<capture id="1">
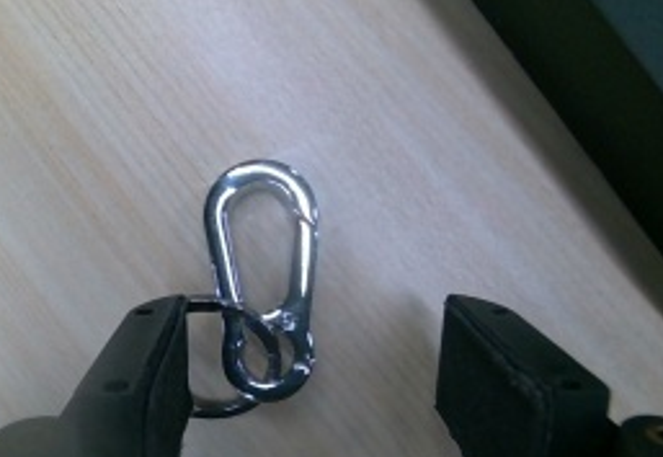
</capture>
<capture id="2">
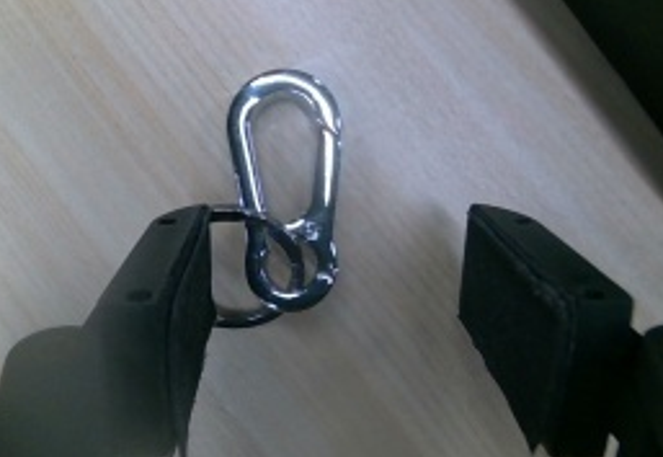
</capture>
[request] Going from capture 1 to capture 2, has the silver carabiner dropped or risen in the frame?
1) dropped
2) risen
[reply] 2)
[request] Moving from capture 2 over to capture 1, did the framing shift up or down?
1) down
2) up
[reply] 2)
